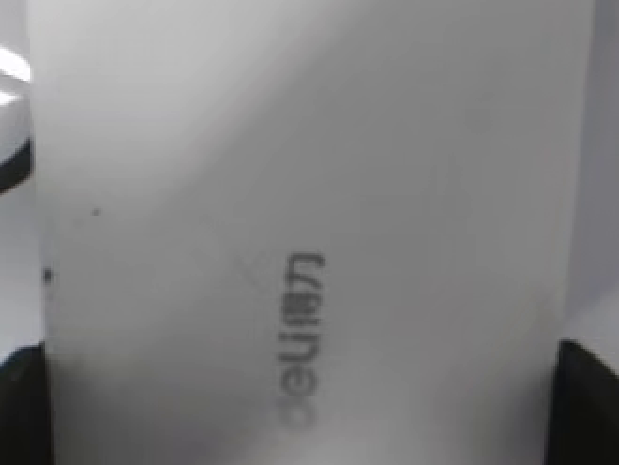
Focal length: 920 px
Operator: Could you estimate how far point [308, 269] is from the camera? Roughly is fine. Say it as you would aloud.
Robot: One hundred eight millimetres
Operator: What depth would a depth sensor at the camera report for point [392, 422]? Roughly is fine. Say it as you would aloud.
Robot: One hundred fourteen millimetres
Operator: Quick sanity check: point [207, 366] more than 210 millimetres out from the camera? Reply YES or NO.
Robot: NO
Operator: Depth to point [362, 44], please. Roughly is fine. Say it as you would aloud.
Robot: One hundred three millimetres
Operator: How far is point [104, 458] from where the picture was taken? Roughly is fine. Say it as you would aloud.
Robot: One hundred thirteen millimetres
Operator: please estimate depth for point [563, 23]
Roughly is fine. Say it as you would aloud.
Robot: One hundred four millimetres
